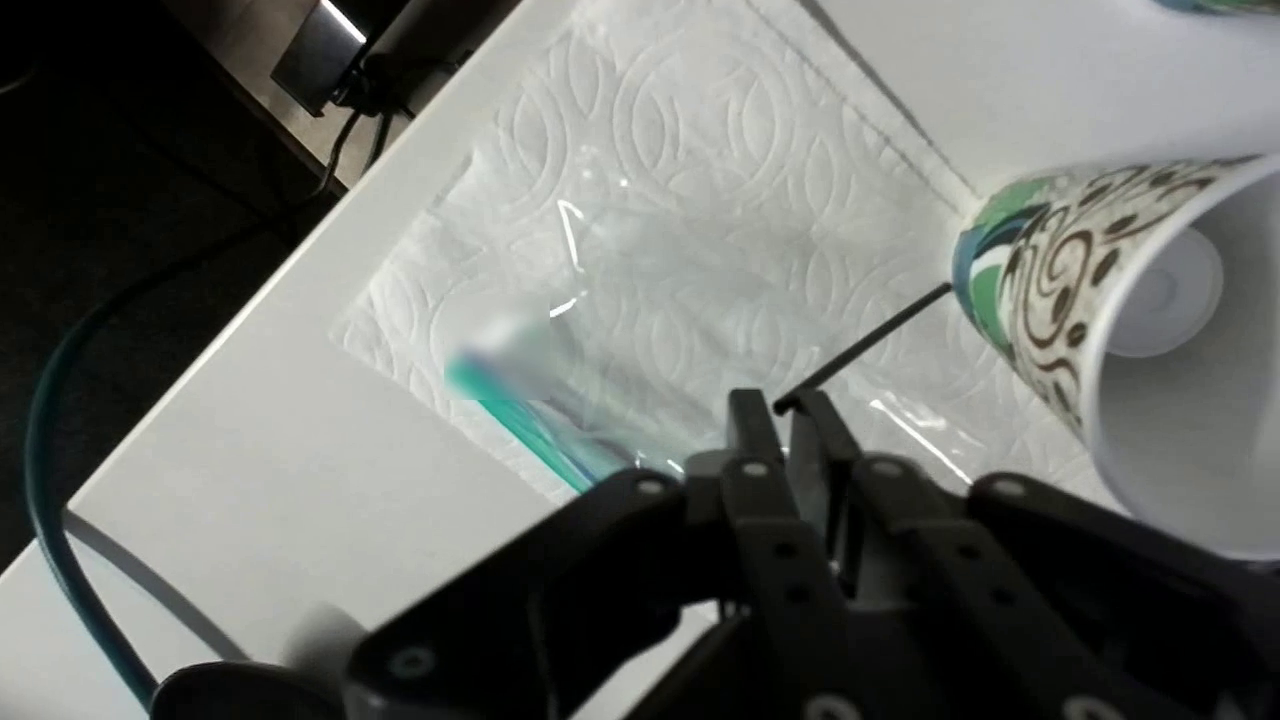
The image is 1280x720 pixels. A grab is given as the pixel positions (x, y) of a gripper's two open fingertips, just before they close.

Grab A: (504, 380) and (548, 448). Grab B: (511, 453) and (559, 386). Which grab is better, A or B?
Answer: B

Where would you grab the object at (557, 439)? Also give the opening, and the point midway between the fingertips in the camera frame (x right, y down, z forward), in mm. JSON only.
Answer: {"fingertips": [[508, 451], [558, 384]], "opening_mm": 34, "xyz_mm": [-42, 21, 270]}

